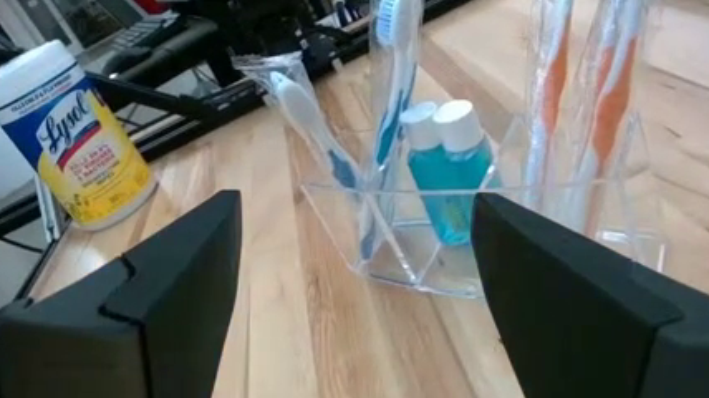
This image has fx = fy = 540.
Is the large round white-topped yellowish container located at <50, 111> too wide to fit between the fingers when they open to 2 inches? True or false?
true
which way must the large round white-topped yellowish container located at <50, 111> travel sideways to end up centred in the photo?
right
